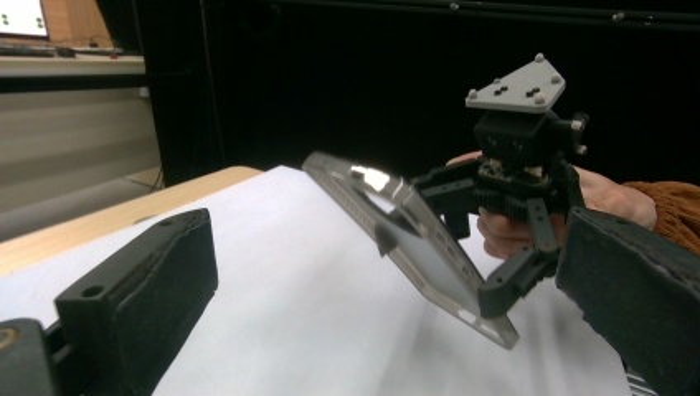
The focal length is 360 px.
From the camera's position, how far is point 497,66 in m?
1.11

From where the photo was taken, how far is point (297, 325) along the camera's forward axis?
0.962 feet

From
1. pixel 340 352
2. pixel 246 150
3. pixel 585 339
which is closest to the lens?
pixel 340 352

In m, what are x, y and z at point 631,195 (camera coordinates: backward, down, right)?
(-0.250, -0.002, 0.198)

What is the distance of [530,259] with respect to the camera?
188 millimetres

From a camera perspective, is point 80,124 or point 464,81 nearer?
point 464,81

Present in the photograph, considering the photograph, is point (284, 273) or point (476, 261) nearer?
point (284, 273)

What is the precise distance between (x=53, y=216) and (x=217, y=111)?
743 millimetres

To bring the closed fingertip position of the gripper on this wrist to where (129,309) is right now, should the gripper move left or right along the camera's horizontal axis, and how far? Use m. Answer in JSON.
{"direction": "left", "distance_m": 0.047}

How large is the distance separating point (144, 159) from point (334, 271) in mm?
1649

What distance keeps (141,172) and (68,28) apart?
80.8 cm

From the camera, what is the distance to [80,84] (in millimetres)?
1001

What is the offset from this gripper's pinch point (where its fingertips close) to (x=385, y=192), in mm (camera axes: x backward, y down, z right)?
(-28, -10, 4)

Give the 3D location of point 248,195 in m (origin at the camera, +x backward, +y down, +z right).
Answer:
(-0.519, -0.003, -0.148)

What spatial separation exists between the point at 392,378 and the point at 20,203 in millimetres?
1577

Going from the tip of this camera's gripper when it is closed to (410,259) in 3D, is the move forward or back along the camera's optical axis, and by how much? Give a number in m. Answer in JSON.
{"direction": "forward", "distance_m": 0.138}

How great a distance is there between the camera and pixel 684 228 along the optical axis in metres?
0.25

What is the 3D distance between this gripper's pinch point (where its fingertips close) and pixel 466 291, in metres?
0.10

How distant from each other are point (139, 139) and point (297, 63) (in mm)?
836

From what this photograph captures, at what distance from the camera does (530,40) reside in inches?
41.29

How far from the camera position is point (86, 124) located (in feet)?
4.61

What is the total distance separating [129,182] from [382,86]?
4.324 ft

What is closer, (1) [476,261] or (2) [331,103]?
(1) [476,261]

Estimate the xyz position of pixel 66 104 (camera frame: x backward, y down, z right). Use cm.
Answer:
(-133.0, -34.9, -106.2)

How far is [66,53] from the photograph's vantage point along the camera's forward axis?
1.44 m

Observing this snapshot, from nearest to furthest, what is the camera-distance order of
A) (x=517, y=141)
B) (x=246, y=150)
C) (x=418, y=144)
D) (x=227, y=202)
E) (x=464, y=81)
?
1. (x=517, y=141)
2. (x=227, y=202)
3. (x=464, y=81)
4. (x=418, y=144)
5. (x=246, y=150)

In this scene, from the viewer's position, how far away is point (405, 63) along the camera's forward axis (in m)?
1.24
